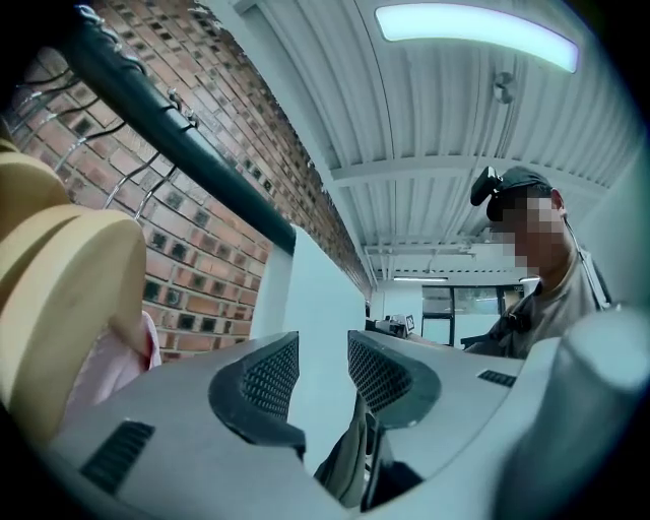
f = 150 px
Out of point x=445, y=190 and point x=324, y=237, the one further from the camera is point x=445, y=190.
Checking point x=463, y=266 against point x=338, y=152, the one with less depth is point x=338, y=152.
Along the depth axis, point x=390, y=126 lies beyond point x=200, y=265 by 2 feet.
